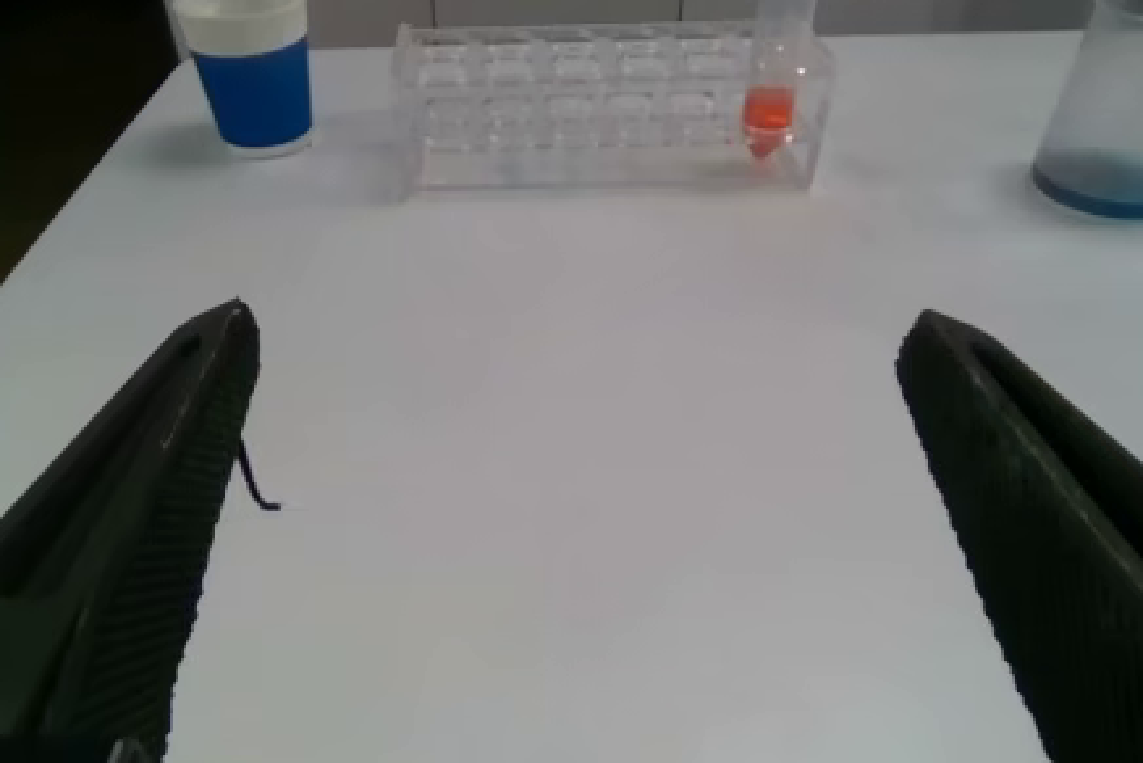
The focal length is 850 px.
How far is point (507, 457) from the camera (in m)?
0.336
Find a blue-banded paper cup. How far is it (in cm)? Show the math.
Pixel: (242, 24)
Edge pixels: (198, 70), (308, 65)
Size in pixels = √((308 - 198)² + (70 - 65)²) = 110 px
Actual size ≈ 6.4 cm
Distance = focal length × actual size / size in pixels = 850 × 6.4 / 110 = 49.5 cm
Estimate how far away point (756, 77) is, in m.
0.464
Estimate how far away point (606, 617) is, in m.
0.281
